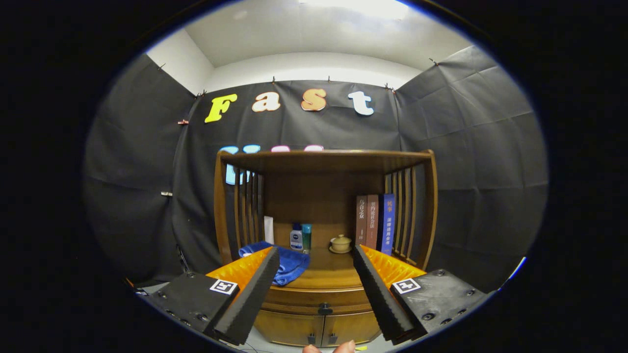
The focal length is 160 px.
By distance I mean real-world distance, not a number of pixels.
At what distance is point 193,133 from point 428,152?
1.553m

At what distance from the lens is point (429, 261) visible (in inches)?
28.16

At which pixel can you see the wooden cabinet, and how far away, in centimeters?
(324, 293), 29.6 centimeters

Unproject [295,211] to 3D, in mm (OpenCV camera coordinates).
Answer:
(-97, 137, 659)

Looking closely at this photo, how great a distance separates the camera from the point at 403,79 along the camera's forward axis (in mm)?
1244

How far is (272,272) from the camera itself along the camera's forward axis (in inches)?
4.51

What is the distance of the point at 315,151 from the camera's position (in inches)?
13.49

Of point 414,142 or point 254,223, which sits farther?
point 414,142

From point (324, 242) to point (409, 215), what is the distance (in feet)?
1.218

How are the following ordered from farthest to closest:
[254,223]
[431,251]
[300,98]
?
[300,98] > [431,251] > [254,223]

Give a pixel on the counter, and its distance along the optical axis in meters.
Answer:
[328,274], 0.394 meters

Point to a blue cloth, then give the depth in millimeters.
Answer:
(287, 262), 386 millimeters

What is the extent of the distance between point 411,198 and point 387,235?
6.16 inches

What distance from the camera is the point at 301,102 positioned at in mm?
1123

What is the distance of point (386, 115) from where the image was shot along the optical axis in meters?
1.135

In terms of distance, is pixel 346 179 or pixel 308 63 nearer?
pixel 346 179

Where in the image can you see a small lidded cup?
[340, 242]

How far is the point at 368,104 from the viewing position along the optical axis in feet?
3.778

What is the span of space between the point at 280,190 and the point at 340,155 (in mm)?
402

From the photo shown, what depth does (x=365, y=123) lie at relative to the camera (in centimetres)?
111.1

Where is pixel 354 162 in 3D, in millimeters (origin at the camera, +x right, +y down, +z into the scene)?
(98, -63, 421)
